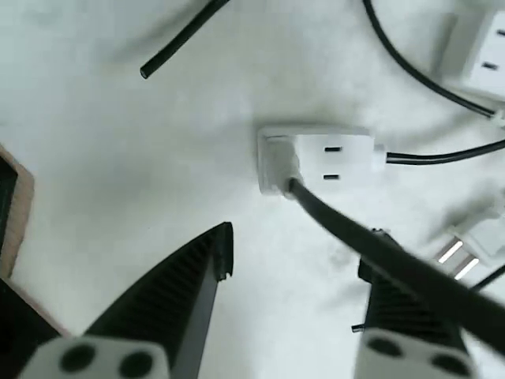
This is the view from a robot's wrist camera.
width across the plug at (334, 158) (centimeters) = 2.8
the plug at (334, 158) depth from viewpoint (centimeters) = 15.3
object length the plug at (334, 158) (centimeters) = 5.6
